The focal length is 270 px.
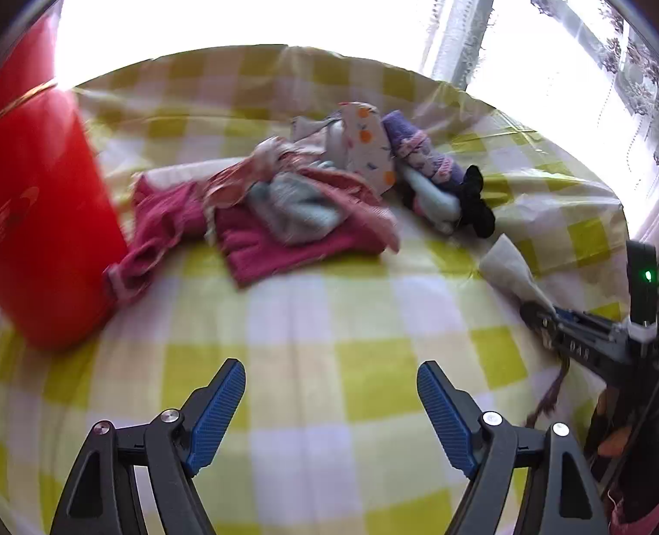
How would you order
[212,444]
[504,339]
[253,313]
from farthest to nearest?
[504,339], [253,313], [212,444]

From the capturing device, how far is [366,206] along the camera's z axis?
0.745 ft

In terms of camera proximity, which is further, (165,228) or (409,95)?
(409,95)

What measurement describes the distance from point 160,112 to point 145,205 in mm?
210

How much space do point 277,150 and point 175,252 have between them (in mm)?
122

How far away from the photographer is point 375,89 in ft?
1.13

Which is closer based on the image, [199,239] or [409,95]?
[199,239]

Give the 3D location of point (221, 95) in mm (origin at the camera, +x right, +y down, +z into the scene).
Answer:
(-151, -247, 297)

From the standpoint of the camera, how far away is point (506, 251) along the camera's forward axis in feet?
0.75

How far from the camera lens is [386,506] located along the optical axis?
0.10 meters

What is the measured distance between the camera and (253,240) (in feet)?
0.66

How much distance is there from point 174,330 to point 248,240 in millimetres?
88

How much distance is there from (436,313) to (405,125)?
0.744ft

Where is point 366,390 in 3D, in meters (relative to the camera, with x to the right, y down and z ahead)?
(0.023, 0.075, 0.150)

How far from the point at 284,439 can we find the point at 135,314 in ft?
0.45

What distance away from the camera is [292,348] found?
163mm

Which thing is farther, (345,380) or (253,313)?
(253,313)

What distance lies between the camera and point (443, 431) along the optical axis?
0.07 metres

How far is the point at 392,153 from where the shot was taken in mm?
292

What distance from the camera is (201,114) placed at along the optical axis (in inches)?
11.48

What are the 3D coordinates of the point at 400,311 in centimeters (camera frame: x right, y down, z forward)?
(5.5, 3.3, 19.8)

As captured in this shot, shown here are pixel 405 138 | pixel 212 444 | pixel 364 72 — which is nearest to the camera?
pixel 212 444

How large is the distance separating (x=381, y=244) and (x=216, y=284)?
0.458ft
